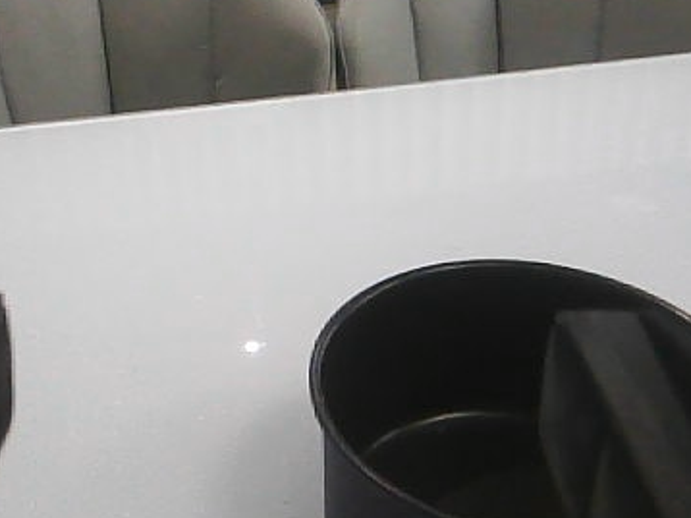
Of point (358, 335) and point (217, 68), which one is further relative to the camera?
point (217, 68)

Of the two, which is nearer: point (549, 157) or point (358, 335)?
point (358, 335)

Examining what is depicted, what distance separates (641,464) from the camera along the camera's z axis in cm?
9.1

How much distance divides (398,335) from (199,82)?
694 mm

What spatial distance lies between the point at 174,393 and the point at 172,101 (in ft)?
2.09

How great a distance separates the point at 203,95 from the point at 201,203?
0.42 metres

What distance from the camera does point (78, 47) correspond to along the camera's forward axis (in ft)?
3.42

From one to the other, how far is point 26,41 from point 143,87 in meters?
0.14

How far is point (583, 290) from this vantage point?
1.462ft

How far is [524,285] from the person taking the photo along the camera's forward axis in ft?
1.49

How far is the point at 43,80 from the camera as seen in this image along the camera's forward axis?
102.5 cm

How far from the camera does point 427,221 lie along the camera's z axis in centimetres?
66.9

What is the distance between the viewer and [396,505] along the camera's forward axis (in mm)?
328

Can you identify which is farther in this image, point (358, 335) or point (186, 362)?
point (186, 362)

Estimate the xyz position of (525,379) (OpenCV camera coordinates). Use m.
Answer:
(0.086, 0.057, 0.474)

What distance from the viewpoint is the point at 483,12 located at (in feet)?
3.83

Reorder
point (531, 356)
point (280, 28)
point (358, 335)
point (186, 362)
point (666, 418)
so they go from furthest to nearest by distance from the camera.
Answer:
1. point (280, 28)
2. point (186, 362)
3. point (531, 356)
4. point (358, 335)
5. point (666, 418)

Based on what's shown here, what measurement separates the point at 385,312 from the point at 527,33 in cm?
82.9

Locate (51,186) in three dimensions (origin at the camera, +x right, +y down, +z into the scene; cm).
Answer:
(-22.4, -5.4, 71.3)

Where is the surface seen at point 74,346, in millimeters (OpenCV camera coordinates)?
(-154, 50, 541)

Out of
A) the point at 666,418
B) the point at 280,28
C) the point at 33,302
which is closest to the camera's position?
the point at 666,418

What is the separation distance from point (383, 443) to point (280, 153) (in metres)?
0.35

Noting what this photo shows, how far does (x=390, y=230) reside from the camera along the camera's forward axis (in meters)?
0.66
